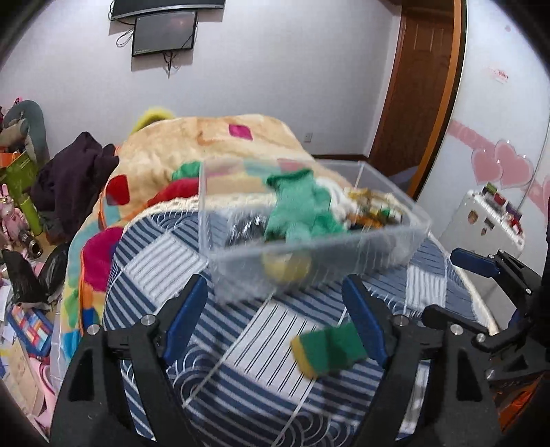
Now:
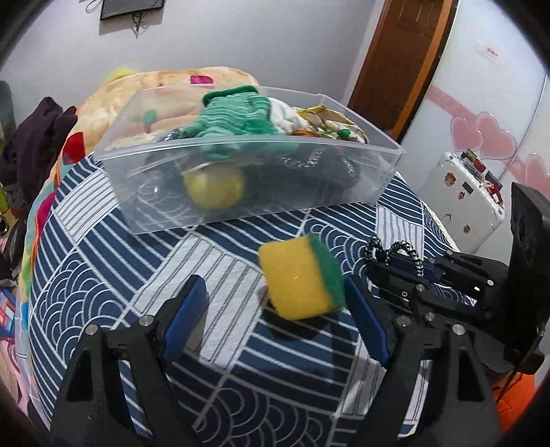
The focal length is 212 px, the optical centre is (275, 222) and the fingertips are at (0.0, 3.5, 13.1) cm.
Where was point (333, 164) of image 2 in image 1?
[378, 241]
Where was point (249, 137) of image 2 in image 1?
[324, 240]
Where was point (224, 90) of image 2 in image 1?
[287, 174]
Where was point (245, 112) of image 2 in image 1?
[313, 206]
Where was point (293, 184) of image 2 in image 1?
[345, 257]
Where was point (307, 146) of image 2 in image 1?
[363, 238]
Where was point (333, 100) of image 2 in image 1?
[372, 171]
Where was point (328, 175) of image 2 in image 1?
[373, 249]
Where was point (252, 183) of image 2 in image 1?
[316, 259]
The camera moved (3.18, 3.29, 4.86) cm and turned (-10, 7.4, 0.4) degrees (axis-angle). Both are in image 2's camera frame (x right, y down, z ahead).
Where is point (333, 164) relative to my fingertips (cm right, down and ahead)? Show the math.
Match in image 1: (378, 241)
Lens distortion: too large to triangulate
Depth by eye ≈ 15.9 cm
Right of the camera ≈ 4.6 cm
Down from the camera ≈ -4.5 cm
Offset = (right, down, depth) - fingertips = (4.6, -4.5, 15.9) - (0.0, 3.5, 13.1) = (4.6, -8.0, 2.8) cm
Between the fingers? no
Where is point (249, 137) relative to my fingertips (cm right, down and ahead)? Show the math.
Match in image 1: (324, 240)
Lens distortion: too large to triangulate
Depth by eye ≈ 11.5 cm
Right of the camera ≈ -1.5 cm
Down from the camera ≈ -4.9 cm
Offset = (right, down, depth) - fingertips = (-1.5, -4.9, 11.5) - (0.0, 3.5, 13.1) = (-1.5, -8.4, -1.6) cm
Between the fingers? no
